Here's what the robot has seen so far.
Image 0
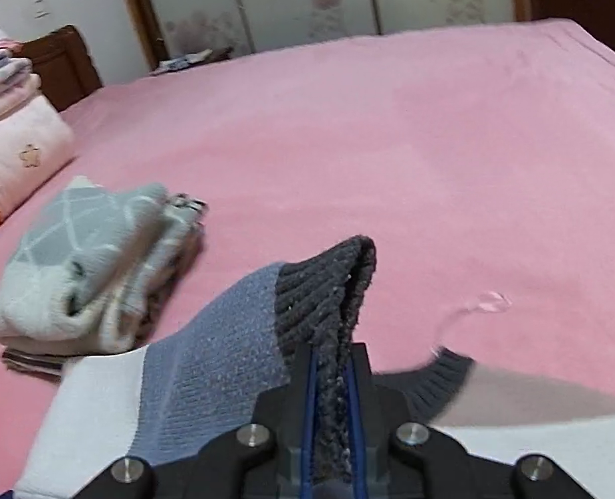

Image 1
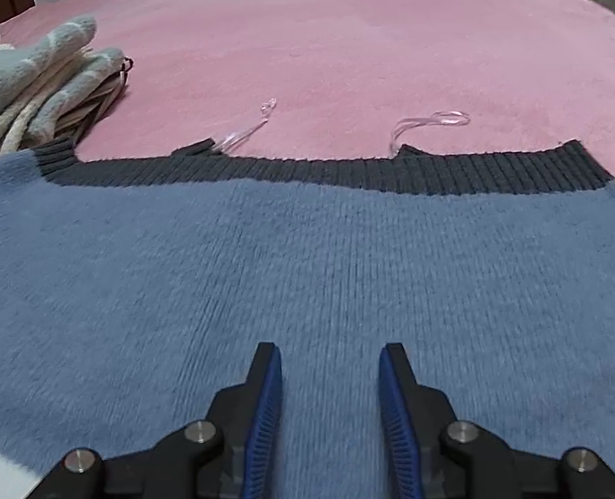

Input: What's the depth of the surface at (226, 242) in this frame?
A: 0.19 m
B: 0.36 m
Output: A
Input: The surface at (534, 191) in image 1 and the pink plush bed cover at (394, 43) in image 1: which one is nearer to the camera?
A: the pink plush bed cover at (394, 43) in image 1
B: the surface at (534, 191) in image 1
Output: B
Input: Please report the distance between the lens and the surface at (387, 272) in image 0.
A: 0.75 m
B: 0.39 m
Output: B
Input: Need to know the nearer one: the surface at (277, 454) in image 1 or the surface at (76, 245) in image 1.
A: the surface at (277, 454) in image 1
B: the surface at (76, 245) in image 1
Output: A
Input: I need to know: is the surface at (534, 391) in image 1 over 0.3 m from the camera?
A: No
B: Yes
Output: A
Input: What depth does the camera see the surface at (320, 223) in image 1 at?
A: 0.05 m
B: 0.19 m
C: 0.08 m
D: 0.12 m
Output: B
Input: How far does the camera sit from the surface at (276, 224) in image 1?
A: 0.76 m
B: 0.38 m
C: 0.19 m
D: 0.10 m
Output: C
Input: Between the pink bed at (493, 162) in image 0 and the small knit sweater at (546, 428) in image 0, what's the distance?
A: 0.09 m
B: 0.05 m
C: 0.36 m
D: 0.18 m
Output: C
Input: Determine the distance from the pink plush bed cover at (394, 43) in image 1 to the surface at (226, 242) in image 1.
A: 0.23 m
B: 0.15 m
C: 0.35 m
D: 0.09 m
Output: C
